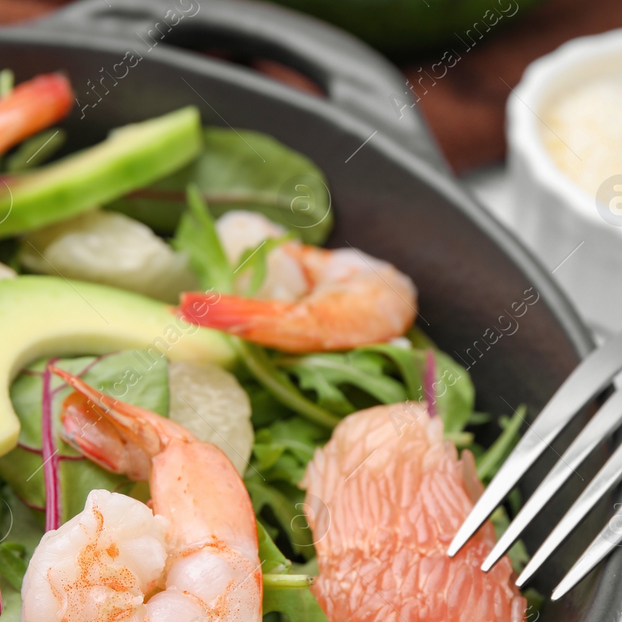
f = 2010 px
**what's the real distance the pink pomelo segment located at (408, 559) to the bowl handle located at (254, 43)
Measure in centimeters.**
14.2

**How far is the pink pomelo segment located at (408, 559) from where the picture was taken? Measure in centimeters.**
32.9

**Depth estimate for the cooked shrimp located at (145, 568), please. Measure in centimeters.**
30.5

